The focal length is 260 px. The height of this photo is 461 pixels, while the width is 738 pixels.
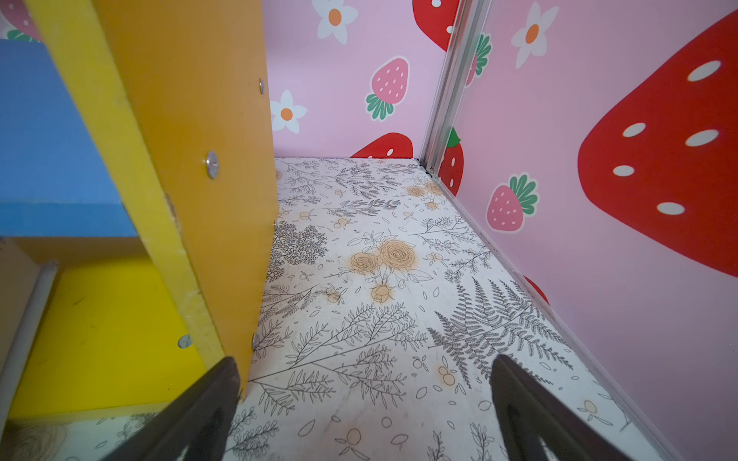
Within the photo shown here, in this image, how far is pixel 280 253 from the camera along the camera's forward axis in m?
0.263

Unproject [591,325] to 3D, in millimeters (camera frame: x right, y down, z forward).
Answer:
(230, 96, 262)

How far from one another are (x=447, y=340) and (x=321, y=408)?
0.111 m

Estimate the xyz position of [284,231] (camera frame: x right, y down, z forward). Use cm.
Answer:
(-9.0, 0.7, 29.0)

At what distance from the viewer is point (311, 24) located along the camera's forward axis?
366 mm

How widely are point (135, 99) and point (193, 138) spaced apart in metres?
0.030

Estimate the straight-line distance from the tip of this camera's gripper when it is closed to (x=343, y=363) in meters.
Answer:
0.109

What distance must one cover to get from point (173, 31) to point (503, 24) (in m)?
0.419

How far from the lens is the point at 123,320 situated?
183 mm

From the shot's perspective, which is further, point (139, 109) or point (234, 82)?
point (234, 82)

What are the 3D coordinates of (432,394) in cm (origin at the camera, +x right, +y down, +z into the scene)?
(4.8, 11.3, 18.4)

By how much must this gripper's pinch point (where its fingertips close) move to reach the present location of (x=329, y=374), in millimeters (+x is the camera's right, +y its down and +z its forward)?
(-24, 50, 91)

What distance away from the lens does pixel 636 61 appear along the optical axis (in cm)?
21.9

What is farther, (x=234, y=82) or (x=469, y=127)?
(x=469, y=127)

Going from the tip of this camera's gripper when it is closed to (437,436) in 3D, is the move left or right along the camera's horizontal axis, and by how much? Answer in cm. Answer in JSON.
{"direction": "right", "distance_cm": 4.8}

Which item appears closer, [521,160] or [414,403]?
[414,403]

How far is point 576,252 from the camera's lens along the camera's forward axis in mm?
276

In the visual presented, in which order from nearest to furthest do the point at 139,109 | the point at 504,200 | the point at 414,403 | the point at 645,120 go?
1. the point at 139,109
2. the point at 414,403
3. the point at 645,120
4. the point at 504,200

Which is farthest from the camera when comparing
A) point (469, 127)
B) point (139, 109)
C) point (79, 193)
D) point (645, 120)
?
point (469, 127)

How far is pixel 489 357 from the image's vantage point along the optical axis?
0.211 metres

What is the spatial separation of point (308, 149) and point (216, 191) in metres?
0.370

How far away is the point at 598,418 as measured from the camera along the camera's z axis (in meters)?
0.186

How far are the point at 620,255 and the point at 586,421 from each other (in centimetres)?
14.2

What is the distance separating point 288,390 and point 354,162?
1.122ft

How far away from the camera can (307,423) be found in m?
0.162

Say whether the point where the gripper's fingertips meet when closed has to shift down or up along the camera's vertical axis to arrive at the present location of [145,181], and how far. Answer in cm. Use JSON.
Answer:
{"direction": "up", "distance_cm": 6.2}

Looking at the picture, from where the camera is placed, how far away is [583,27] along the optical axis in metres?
0.258
